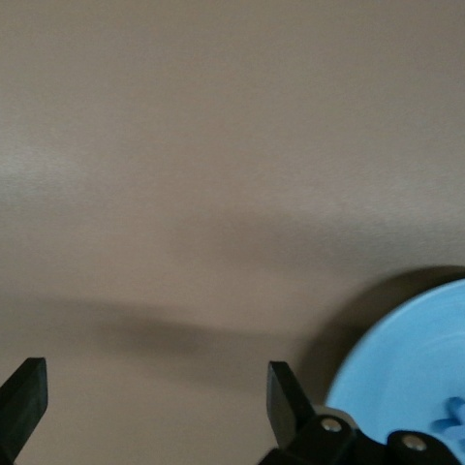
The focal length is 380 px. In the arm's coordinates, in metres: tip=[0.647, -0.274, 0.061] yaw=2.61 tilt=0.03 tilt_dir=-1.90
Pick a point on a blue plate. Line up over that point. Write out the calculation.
Blue plate: pixel (412, 350)
Going straight down, the gripper lands at: (165, 331)
Error right in the picture ≈ 0.149 m
Error up in the picture ≈ -0.012 m
Picture right, in the arm's axes = (cos(yaw), sin(yaw)) = (cos(2.61), sin(2.61)) = (-0.862, 0.507)
Picture up, in the arm's axes = (-sin(yaw), cos(yaw)) = (-0.507, -0.862)
Move = error right × picture right + error up × picture up = 0.149 × (-0.862, 0.507) + (-0.012) × (-0.507, -0.862) = (-0.122, 0.086) m
New position = tip + move = (0.647, -0.274) + (-0.122, 0.086) = (0.525, -0.188) m
Length of the move = √((-0.122)² + 0.086²) = 0.149 m
Lined up to begin with (within 0.02 m)? 0.149 ≥ 0.02, so no
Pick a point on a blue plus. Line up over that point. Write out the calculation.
Blue plus: pixel (461, 422)
Going straight down, the gripper lands at: (165, 331)
Error right in the picture ≈ 0.177 m
Error up in the picture ≈ -0.056 m
Picture right, in the arm's axes = (cos(yaw), sin(yaw)) = (cos(2.61), sin(2.61)) = (-0.862, 0.507)
Picture up, in the arm's axes = (-sin(yaw), cos(yaw)) = (-0.507, -0.862)
Move = error right × picture right + error up × picture up = 0.177 × (-0.862, 0.507) + (-0.056) × (-0.507, -0.862) = (-0.124, 0.138) m
New position = tip + move = (0.647, -0.274) + (-0.124, 0.138) = (0.523, -0.136) m
Length of the move = √((-0.124)² + 0.138²) = 0.186 m
Lined up to begin with (within 0.02 m)? 0.186 ≥ 0.02, so no
